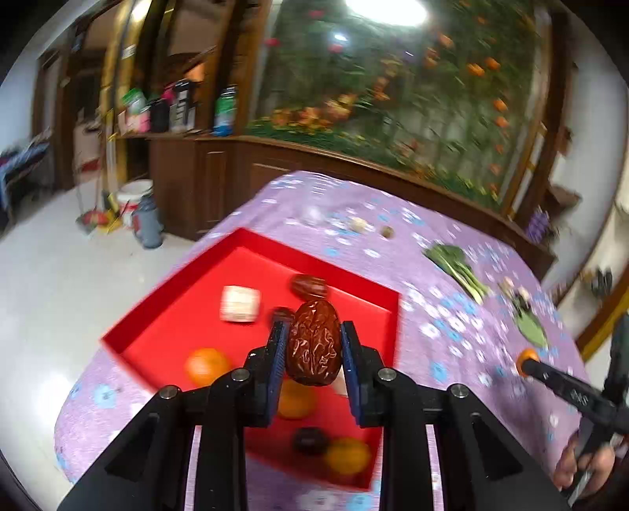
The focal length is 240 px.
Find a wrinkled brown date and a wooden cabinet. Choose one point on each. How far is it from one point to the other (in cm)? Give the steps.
Wrinkled brown date: pixel (313, 343), depth ≈ 10.8 cm
Wooden cabinet: pixel (220, 177), depth ≈ 137.4 cm
Difference across the image ≈ 82.9 cm
Depth difference = 137.4 − 10.8 = 126.6 cm
Straight-line distance = √(difference across the image² + depth difference²) = √(82.9² + 126.6²) = 151.3 cm
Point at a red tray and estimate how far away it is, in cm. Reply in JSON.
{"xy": [252, 240], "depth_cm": 32.1}
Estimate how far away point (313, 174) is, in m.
0.71
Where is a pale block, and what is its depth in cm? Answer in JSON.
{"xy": [240, 304], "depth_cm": 21.8}
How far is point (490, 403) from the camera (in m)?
0.20
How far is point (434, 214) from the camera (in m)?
0.68
